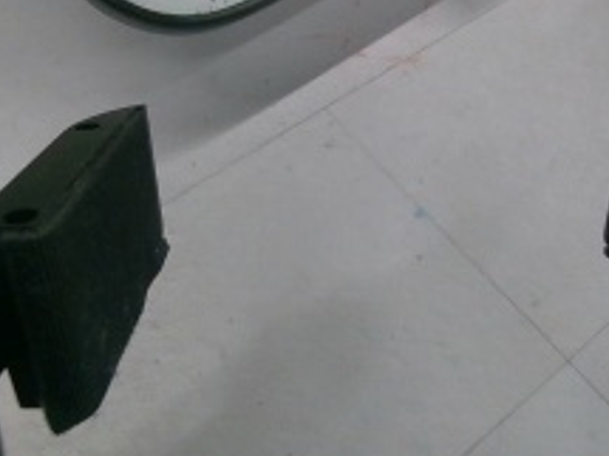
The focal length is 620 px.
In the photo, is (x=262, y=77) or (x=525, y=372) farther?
(x=262, y=77)

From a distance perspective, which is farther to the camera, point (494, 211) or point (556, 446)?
point (494, 211)

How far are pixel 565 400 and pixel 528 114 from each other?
8.1 centimetres

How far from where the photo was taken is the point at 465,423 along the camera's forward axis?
0.440 feet

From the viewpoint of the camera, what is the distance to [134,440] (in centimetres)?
13.7

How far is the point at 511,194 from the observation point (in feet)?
0.527

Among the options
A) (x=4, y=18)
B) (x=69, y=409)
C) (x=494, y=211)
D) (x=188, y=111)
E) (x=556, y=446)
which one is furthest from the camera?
(x=4, y=18)

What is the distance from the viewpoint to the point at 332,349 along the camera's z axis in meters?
0.144

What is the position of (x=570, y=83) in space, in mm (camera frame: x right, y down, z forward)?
(80, -43, 177)

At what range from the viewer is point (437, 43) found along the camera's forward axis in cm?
18.7

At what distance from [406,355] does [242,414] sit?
39mm

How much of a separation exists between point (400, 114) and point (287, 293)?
0.063 meters

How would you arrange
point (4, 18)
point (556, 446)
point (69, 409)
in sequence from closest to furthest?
point (69, 409) → point (556, 446) → point (4, 18)

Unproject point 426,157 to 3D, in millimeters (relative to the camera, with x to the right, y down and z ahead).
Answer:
(34, -20, 168)

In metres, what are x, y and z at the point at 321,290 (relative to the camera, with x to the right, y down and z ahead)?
(0.005, 0.015, 0.151)

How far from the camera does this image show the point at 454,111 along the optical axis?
17.4 centimetres

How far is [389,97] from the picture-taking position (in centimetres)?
17.8

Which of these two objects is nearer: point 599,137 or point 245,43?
point 599,137

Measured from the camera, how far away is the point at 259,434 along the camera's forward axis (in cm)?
13.6

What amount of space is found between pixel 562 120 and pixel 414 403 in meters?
0.093

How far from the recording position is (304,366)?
0.467ft

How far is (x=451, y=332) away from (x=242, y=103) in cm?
8.8
